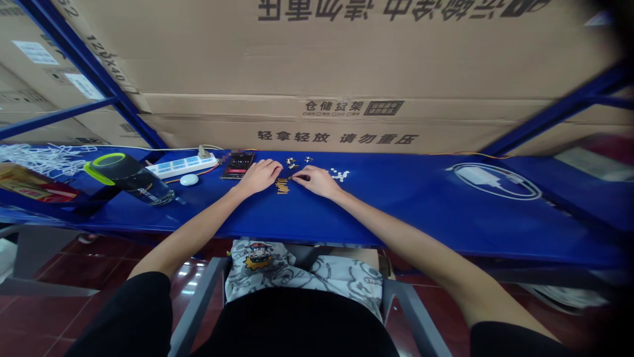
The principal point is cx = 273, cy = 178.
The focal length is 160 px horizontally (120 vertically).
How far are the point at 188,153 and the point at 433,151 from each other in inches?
33.84

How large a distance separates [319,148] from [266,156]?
187 millimetres

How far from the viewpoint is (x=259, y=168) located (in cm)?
40.5

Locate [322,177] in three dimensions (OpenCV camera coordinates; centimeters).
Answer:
(11.8, -0.4, 37.9)

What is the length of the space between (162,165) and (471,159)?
1.017 metres

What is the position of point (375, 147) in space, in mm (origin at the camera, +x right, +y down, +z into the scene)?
(342, -142, 527)

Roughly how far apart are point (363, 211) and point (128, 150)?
0.787 meters

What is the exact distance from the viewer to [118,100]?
0.433 metres

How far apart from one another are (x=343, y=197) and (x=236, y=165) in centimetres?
33.4

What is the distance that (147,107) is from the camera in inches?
17.55

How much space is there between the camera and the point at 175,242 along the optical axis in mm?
278

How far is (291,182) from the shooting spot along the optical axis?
0.445m

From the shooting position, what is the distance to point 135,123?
49.5 cm

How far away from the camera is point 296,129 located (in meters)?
0.482

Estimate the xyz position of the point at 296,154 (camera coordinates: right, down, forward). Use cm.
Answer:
(8.2, -11.7, 56.4)

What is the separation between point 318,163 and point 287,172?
0.550 ft

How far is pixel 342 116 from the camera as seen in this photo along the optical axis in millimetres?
423

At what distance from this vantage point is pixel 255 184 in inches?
15.09
